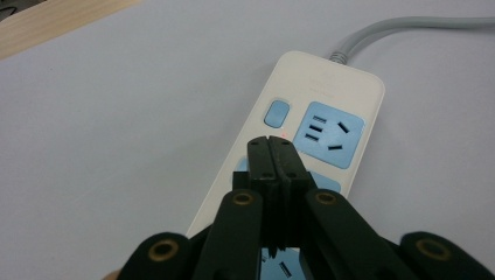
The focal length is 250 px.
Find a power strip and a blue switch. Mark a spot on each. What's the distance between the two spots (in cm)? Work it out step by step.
Power strip: pixel (316, 106), depth ~ 15.5 cm
Blue switch: pixel (277, 113), depth ~ 15.7 cm
Difference across the image ~ 2.4 cm
Depth difference = 15.7 - 15.5 = 0.2 cm
Total distance = sqrt(difference across the image**2 + depth difference**2) = sqrt(2.4**2 + 0.2**2) = 2.4 cm
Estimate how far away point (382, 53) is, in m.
0.198
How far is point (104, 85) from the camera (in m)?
0.218
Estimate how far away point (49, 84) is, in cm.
22.4
